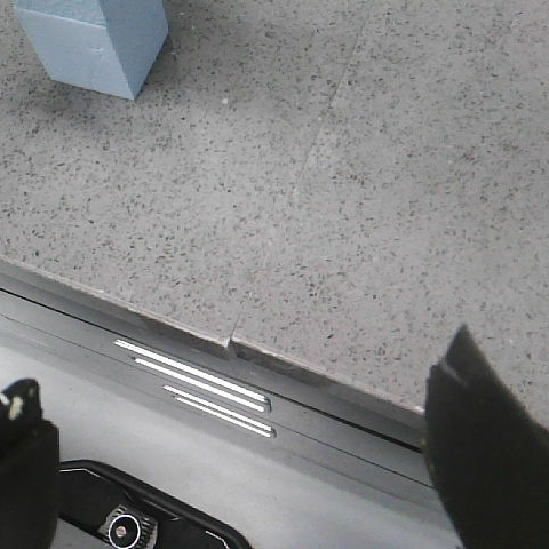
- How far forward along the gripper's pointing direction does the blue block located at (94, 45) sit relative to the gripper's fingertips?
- 241 mm
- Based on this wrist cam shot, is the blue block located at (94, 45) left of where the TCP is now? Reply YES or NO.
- YES
